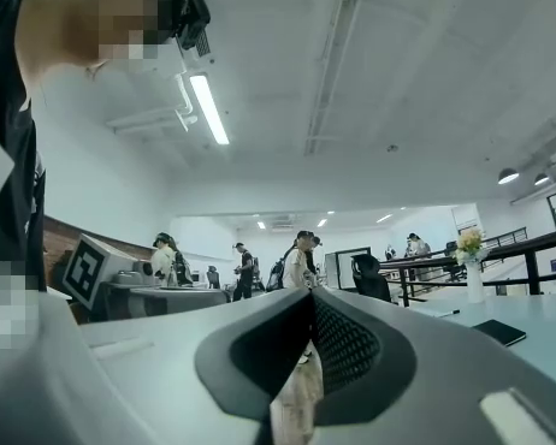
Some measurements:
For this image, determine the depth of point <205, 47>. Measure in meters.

Approx. 1.19 m.

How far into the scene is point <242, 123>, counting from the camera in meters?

Approx. 2.94 m.

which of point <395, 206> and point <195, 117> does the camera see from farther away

Point <395, 206>.

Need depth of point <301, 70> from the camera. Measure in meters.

Approx. 1.94 m.

